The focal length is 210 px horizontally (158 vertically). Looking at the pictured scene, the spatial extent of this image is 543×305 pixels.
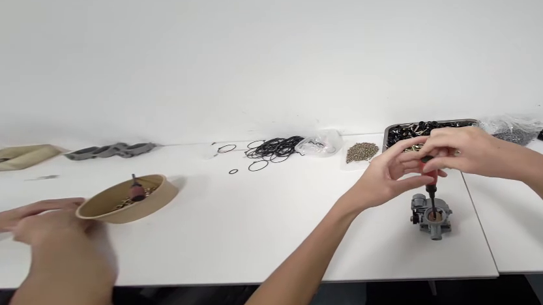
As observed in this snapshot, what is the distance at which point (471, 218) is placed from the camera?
0.30 meters

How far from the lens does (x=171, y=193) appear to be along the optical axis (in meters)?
0.80

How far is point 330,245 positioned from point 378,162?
14.6 cm

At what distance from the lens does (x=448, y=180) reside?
38.4 centimetres

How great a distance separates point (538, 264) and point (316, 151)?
1.956ft

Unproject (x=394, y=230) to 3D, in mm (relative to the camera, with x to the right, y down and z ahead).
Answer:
(204, 203, 369)

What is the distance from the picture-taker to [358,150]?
62.1 centimetres

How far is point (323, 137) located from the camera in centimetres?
70.0

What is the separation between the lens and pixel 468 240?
0.28 metres

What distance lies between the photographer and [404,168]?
0.26 metres

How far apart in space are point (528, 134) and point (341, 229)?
1.815ft

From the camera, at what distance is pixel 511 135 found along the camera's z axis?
0.33 metres

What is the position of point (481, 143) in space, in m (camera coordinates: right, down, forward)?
(0.181, -0.006, 0.139)

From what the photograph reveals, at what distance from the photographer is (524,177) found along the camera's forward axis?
0.12 metres

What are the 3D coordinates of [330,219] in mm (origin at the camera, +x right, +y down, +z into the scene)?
(64, 110, 276)

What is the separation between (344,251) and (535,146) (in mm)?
589
